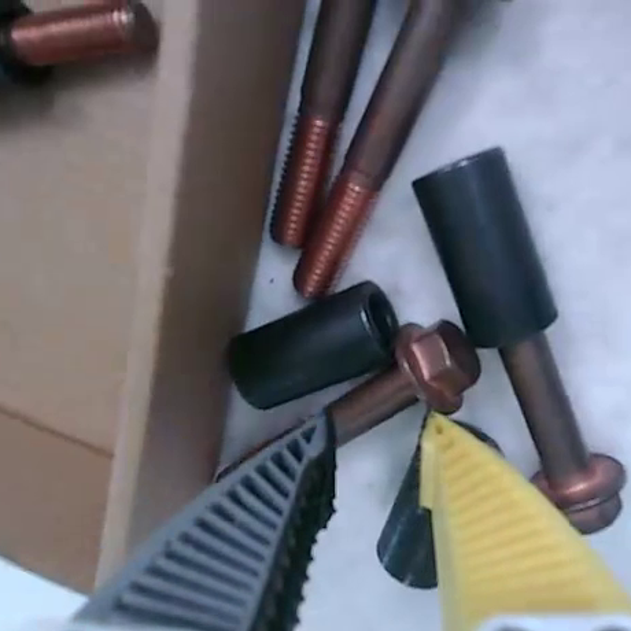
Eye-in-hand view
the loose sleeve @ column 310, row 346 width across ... 2 centimetres
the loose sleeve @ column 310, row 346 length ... 4 centimetres
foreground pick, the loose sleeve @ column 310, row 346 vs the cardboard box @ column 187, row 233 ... the cardboard box
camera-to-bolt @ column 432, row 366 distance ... 13 centimetres
